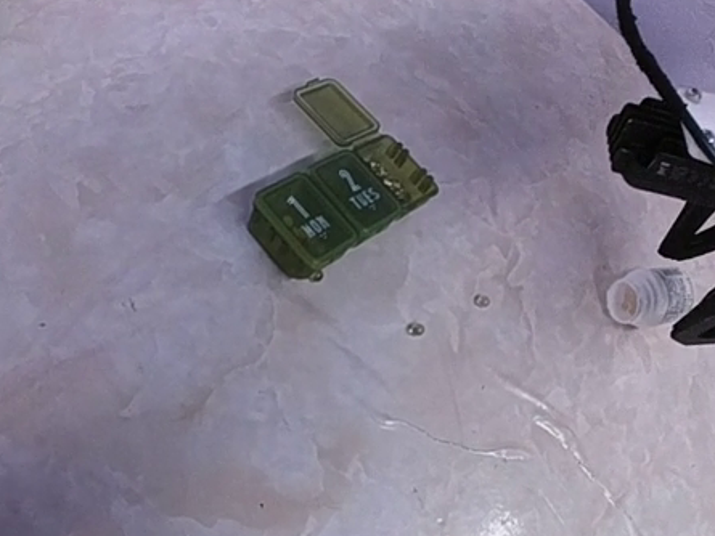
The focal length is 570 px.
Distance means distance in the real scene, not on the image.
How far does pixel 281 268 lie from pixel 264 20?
0.176m

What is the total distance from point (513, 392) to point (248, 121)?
7.28 inches

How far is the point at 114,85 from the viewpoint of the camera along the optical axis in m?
0.258

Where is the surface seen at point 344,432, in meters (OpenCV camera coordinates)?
(-0.005, 0.064, 0.217)

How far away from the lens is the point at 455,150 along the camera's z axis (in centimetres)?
32.2

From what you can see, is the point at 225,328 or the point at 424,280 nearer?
the point at 225,328

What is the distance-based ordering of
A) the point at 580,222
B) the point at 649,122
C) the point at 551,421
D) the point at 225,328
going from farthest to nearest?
the point at 580,222
the point at 551,421
the point at 225,328
the point at 649,122

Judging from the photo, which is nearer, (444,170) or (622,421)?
(622,421)

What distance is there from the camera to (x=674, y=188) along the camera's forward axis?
7.66 inches

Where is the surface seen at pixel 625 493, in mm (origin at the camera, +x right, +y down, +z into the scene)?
(137, 112, 250)

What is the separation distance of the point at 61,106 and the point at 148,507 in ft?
0.618

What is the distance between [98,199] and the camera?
0.226 meters

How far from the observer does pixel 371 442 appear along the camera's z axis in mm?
218

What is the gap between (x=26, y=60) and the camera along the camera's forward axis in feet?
0.811

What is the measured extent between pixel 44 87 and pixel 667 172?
280 millimetres

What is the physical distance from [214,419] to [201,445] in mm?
11

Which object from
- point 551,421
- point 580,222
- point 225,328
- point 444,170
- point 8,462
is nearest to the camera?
point 8,462

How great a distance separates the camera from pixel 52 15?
0.268 meters

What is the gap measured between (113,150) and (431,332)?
168 millimetres

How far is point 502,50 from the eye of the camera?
401mm

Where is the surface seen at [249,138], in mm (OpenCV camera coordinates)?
(-53, -64, 272)

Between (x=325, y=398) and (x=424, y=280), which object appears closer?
(x=325, y=398)

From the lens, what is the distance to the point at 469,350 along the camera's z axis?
0.843 feet
